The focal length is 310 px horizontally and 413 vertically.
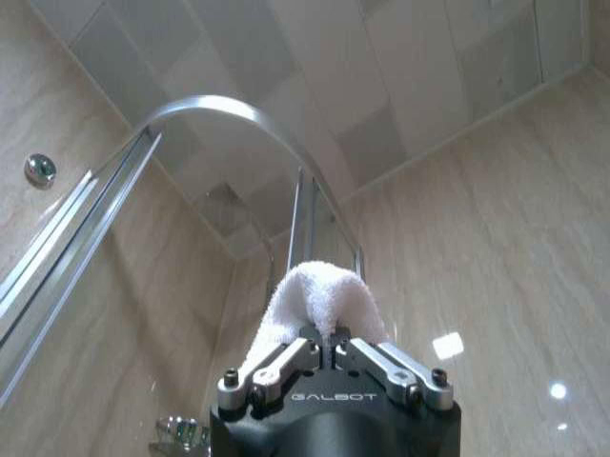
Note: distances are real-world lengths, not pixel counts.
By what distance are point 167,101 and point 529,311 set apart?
1634mm

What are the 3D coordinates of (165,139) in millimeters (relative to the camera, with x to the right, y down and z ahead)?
(-736, -365, 1593)

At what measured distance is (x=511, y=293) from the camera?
3.384 ft

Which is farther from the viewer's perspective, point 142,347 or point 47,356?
point 142,347

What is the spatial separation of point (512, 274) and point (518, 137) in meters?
0.553

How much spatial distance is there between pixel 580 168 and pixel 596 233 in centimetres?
23.7

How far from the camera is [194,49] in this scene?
139.4 centimetres

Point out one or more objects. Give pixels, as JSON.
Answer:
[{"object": "towel", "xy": [319, 290]}]

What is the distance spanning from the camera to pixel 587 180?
1093 millimetres

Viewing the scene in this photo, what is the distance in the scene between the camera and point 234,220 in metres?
1.572

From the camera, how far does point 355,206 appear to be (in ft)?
5.597

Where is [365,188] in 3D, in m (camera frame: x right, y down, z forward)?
(0.321, -0.188, 1.733)

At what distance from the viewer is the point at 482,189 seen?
1308 mm

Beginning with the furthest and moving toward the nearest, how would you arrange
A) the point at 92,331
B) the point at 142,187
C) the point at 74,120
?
the point at 142,187 > the point at 74,120 > the point at 92,331

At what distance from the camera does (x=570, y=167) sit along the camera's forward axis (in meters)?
1.152

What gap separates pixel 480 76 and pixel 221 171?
4.359 ft

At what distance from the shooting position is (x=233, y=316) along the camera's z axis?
1.773 m

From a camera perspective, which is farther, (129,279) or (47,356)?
(129,279)
